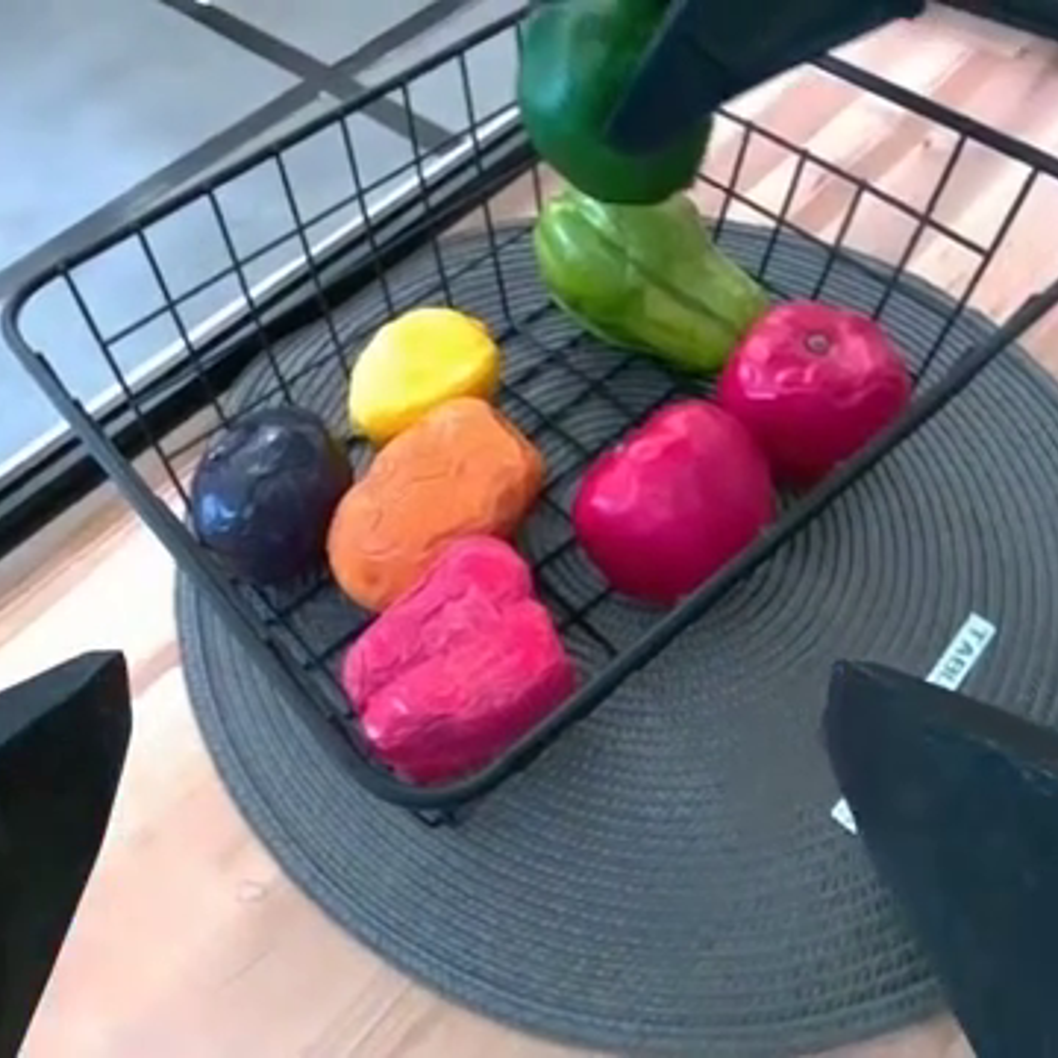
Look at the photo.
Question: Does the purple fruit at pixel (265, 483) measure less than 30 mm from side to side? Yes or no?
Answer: No.

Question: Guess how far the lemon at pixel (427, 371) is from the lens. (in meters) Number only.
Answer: 0.371

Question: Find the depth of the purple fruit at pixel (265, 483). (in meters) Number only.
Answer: 0.336

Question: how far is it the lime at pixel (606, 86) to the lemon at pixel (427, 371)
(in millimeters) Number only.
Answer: 142

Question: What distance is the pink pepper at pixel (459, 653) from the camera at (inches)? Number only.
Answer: 11.5

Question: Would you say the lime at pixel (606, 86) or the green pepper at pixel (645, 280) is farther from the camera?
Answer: green pepper

